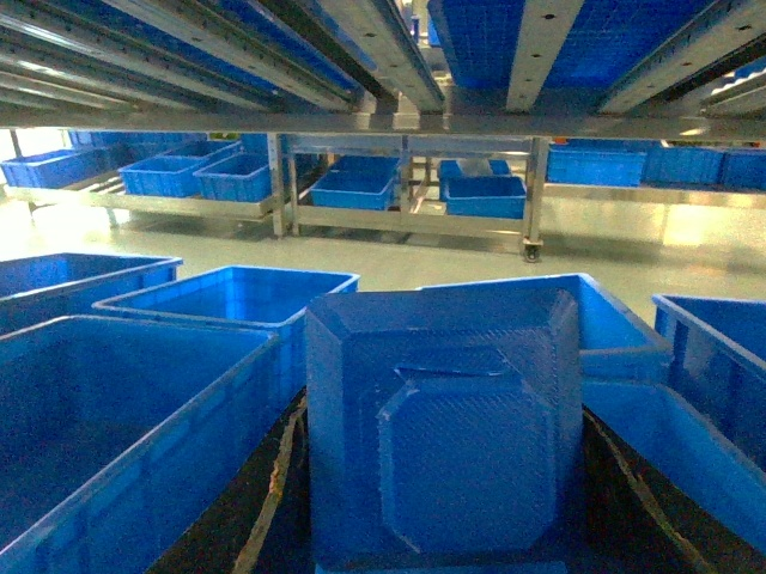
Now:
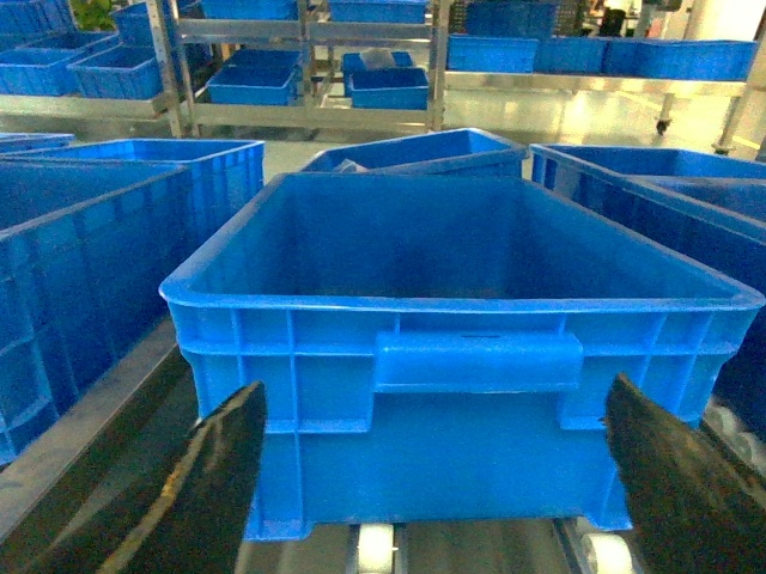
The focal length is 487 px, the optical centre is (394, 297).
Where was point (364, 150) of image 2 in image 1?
[462, 290]
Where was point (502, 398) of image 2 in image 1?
out of view
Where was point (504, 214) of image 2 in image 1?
[639, 427]
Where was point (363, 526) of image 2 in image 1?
out of view
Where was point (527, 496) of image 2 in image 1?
out of view
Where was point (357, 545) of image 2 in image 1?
out of view
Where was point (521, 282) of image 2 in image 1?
hidden
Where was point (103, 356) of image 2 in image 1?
out of view
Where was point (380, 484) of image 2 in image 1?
out of view
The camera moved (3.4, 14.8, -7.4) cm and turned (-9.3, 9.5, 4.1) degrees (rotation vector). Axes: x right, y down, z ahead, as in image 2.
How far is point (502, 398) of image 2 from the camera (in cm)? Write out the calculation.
Same point in image 1: out of view, so can't triangulate
Estimated depth ≈ 27.2 cm
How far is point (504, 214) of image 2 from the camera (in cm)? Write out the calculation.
Same point in image 1: (639, 427)
Lens distortion: small
Corrected for the turn = (639, 427) rotated by (9.3, -9.5, -4.1) degrees = (545, 326)
Parallax in y = 326 - 214 = 112 px
Pixels from centre = 326 - 297 = 29 px
Depth = (focal length * move down - pixels from centre * move ahead) / parallax = (487 * 14.8 - 29 * (-7.4)) / 112 = (7207.6 - (-214.6)) / 112 = 7422.2 / 112 = 66.3 cm
